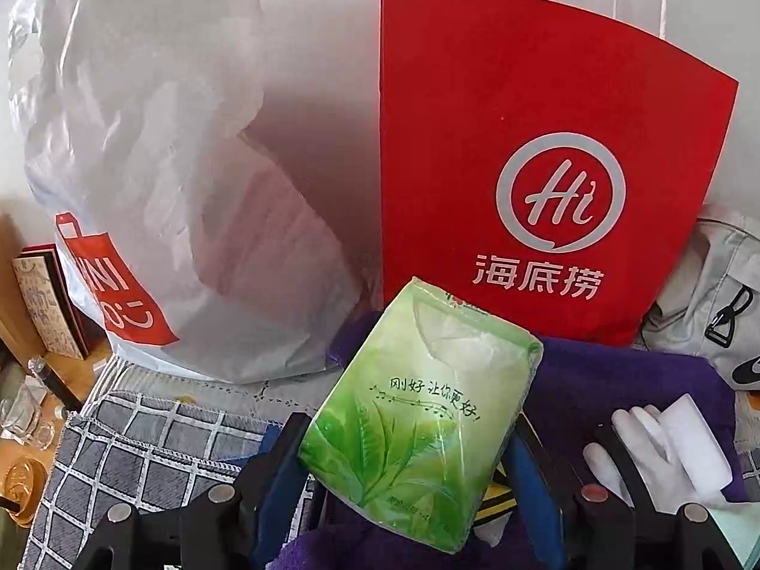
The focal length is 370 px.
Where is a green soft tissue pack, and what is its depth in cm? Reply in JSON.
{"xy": [407, 439], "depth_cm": 10.0}
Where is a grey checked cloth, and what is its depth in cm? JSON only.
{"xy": [140, 449], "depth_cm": 22.3}
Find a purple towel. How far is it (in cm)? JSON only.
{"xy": [351, 564], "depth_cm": 18.9}
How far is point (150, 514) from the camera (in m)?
0.066
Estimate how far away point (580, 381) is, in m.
0.286
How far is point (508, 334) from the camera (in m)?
0.113
